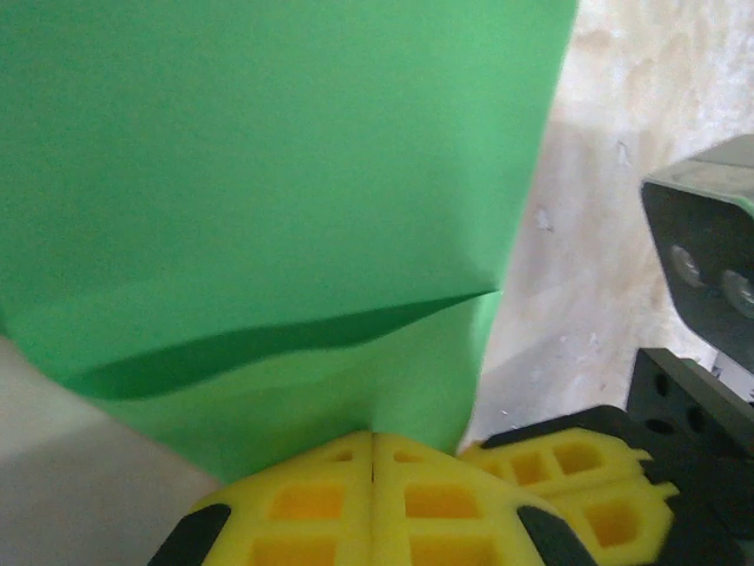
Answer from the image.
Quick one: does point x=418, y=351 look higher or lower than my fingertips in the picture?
higher
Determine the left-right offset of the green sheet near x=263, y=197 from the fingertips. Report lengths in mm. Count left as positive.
15
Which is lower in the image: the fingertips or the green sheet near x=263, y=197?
the fingertips
